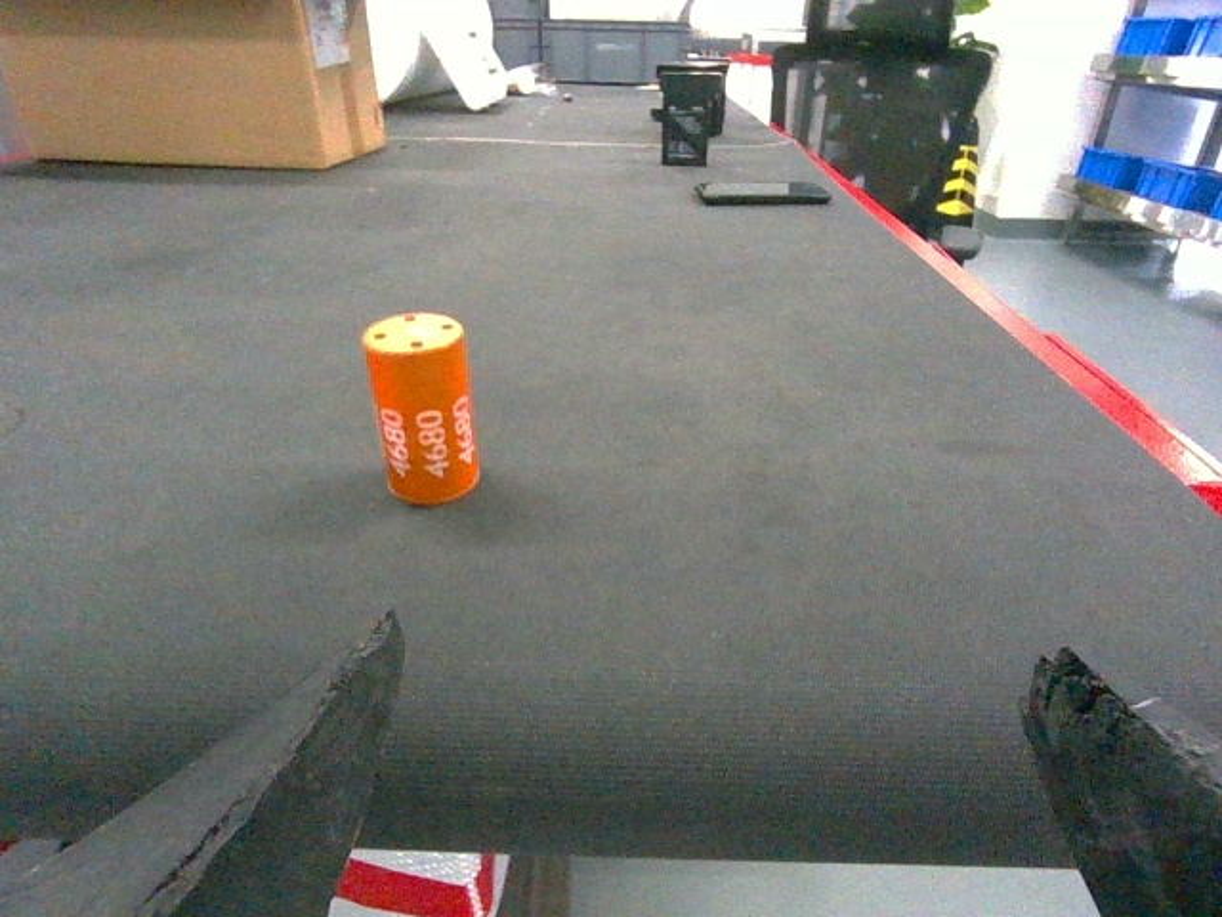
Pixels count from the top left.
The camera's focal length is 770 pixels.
Give me the width of the orange cap, please. [cm]
Answer: About 4.3 cm across.
If I'm looking through this camera, how far away is the orange cap (cm)?
Answer: Approximately 34.2 cm.
how long is the orange cap
[cm]
Answer: Probably 9.0 cm.
